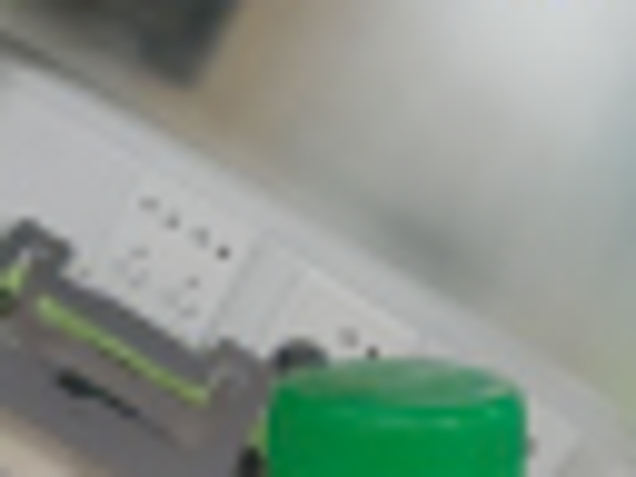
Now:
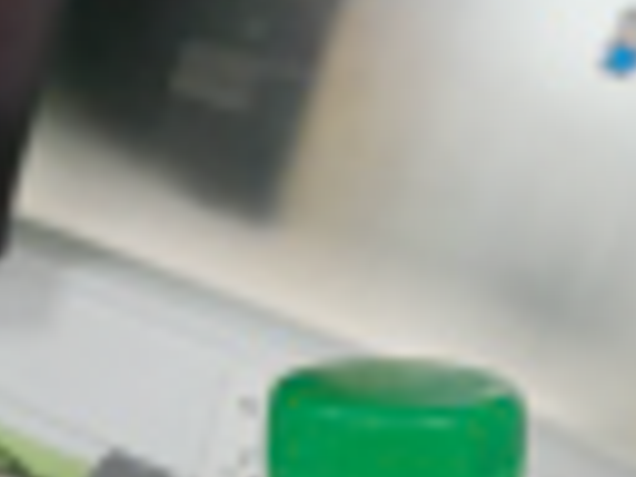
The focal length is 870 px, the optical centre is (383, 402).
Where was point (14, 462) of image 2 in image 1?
out of view
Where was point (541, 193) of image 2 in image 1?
[433, 74]
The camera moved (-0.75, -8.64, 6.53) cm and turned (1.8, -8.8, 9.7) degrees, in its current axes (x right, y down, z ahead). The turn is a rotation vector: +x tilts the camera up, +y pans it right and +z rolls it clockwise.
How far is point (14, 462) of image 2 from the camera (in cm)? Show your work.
Same point in image 1: out of view, so can't triangulate
Depth by eye ≈ 51.3 cm
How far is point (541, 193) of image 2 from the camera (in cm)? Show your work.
Same point in image 1: (433, 74)
Lens distortion: too large to triangulate
Depth by eye ≈ 44.4 cm
